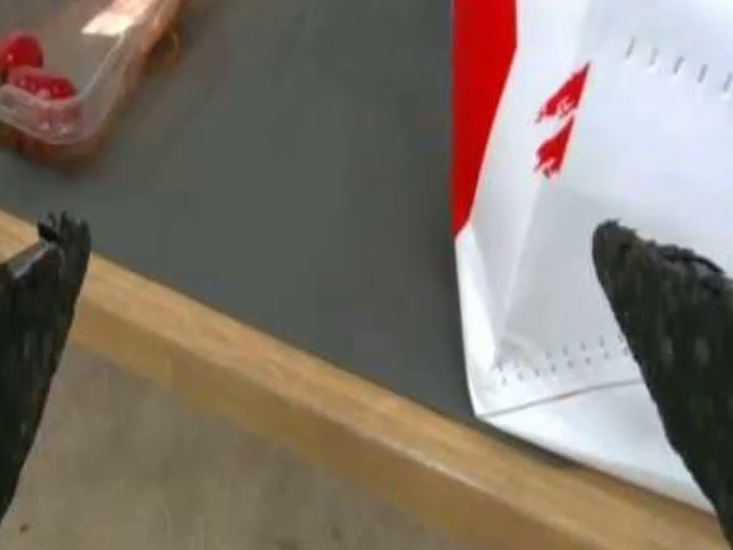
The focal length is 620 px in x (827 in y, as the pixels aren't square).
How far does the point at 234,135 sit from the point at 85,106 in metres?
0.068

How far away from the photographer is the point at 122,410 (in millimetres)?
1053

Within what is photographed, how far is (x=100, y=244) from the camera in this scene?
225mm

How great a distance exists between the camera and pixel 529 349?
188 mm

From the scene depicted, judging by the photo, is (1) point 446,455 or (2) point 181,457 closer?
(1) point 446,455

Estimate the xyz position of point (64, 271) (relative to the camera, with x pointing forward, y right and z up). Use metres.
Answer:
(0.109, -0.056, 0.000)

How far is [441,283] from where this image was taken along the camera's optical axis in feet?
0.779

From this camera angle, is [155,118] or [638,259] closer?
[638,259]

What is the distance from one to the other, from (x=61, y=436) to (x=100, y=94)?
0.920 m

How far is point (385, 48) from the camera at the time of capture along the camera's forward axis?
332 mm

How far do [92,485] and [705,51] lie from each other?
1023 mm

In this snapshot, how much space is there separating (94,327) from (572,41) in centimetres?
17.2

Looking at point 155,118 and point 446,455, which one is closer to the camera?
point 446,455

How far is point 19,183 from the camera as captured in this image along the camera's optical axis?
236 millimetres

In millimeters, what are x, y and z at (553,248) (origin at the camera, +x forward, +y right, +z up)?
(171, 49, 6)

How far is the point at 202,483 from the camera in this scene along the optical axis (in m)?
1.010

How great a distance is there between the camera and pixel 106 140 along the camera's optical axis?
0.258 meters

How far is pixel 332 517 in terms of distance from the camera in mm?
1023

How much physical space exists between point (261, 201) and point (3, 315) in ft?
0.540

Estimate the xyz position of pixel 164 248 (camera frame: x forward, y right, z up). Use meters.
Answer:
(0.229, -0.077, 0.008)

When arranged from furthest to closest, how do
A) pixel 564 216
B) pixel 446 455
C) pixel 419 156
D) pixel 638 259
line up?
1. pixel 419 156
2. pixel 446 455
3. pixel 564 216
4. pixel 638 259

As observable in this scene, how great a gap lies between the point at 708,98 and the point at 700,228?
0.079ft

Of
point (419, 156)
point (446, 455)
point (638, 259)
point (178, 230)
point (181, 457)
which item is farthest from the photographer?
point (181, 457)
